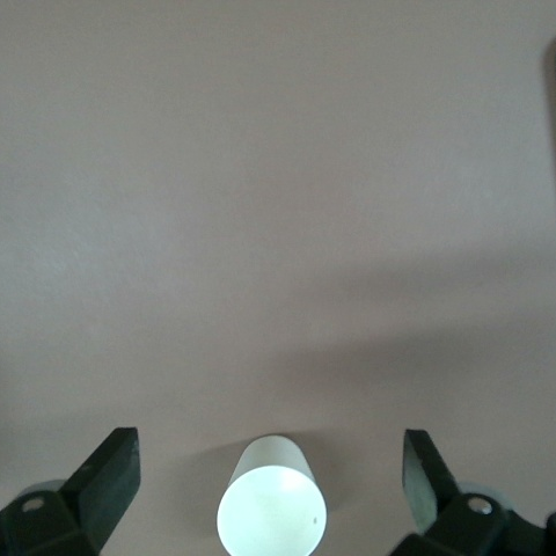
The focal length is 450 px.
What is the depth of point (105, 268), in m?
0.375
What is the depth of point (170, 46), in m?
0.371
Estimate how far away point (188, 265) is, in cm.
38.1
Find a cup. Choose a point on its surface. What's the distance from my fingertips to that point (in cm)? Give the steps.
Where the fingertips would meet: at (270, 452), depth ≈ 16.4 cm
Cup: at (271, 511), depth ≈ 32.2 cm
Ahead = object depth - fingertip depth = 32.2 - 16.4 = 15.8 cm
Right of the fingertips ≈ -0.9 cm
Down from the fingertips ≈ 10.2 cm
Distance = √(ahead² + right² + down²) = √(15.8² + (-0.9)² + 10.2²) = 18.8 cm
